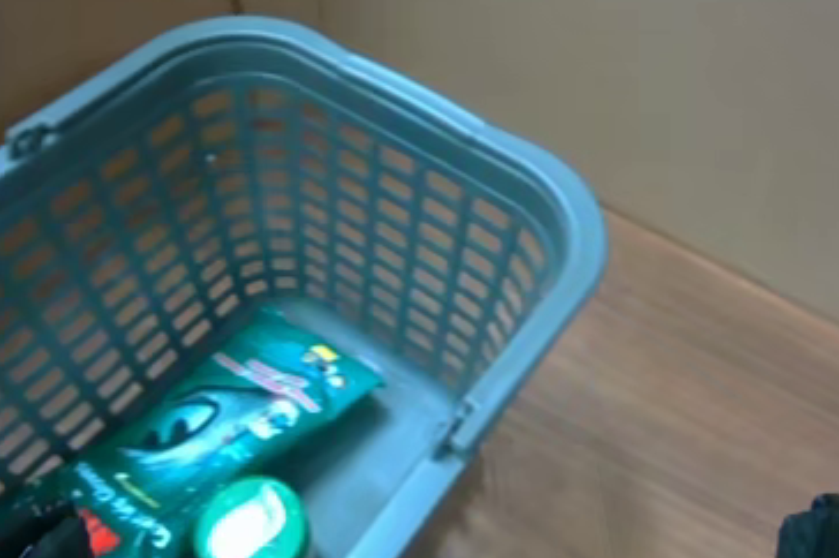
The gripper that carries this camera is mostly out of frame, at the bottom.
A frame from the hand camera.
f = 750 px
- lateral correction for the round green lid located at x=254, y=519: Left.
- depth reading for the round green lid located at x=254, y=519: 0.435 m.
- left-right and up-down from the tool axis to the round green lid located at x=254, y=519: Left: 0.113 m; down: 0.249 m.
